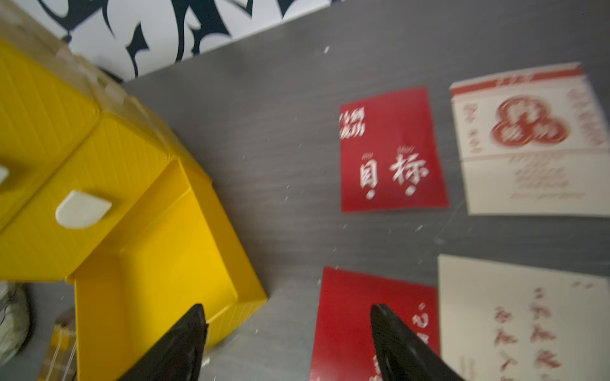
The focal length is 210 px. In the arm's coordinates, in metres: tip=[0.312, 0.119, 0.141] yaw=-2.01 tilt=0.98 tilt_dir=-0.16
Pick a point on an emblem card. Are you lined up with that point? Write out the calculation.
Emblem card: at (528, 138)
Where the gripper would land if it went straight down: (346, 310)
Offset right in the image: about 0.176 m
Offset up in the image: about 0.130 m
Image right, in the arm's axes = (cos(yaw), sin(yaw)) = (cos(-2.01), sin(-2.01)) = (-0.425, -0.905)
Image up, in the arm's axes = (-sin(yaw), cos(yaw)) = (0.905, -0.425)
Move = offset right * image right + offset up * image up = 0.176 * (-0.425, -0.905) + 0.130 * (0.905, -0.425) = (0.043, -0.215) m
Target = tip + move = (0.312, 0.119) + (0.043, -0.215) = (0.355, -0.096) m
Distance to move = sqrt(0.043^2 + (-0.215)^2) = 0.219 m
Lined up (within 0.02 m)? 0.219 >= 0.02, so no
